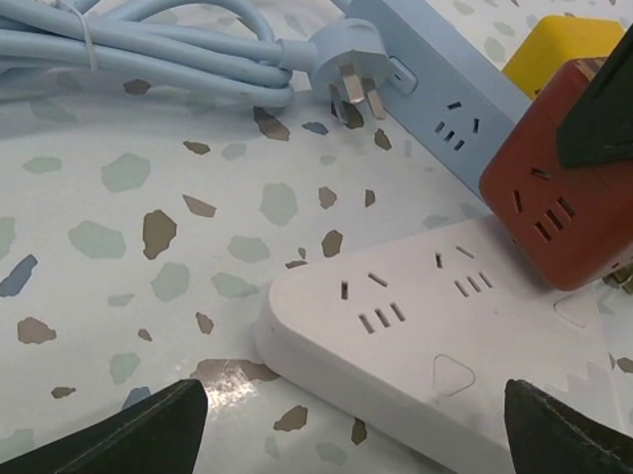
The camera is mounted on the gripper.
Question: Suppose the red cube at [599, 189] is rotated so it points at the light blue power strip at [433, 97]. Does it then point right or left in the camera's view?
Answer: left

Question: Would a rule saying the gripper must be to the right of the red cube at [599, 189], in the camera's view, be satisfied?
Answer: no

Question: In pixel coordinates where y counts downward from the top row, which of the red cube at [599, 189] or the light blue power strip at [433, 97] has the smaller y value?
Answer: the light blue power strip

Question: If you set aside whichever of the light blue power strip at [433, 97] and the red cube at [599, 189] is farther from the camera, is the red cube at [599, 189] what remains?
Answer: yes

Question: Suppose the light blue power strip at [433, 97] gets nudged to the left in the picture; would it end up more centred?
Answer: yes

